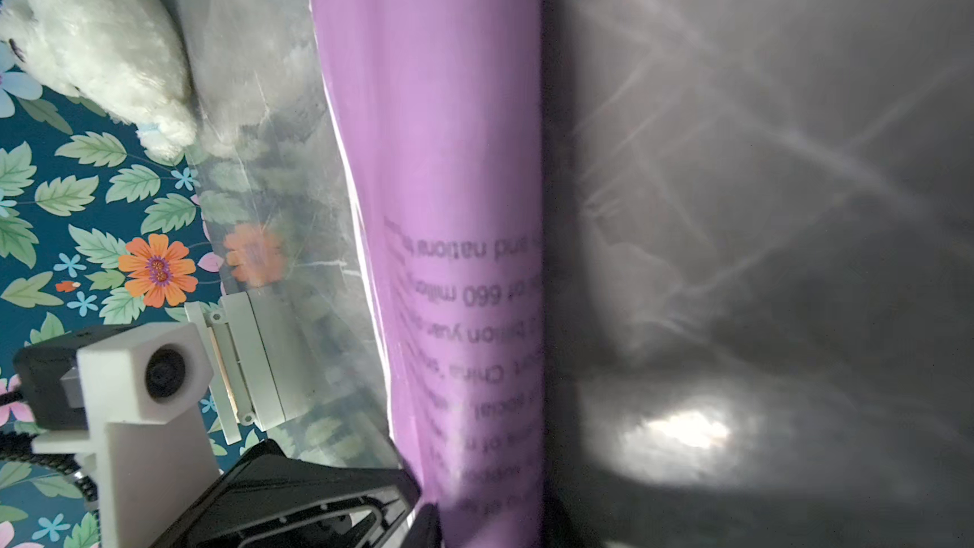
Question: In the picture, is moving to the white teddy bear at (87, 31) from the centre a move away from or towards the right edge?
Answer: away from

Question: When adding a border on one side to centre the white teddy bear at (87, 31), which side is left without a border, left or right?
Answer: right

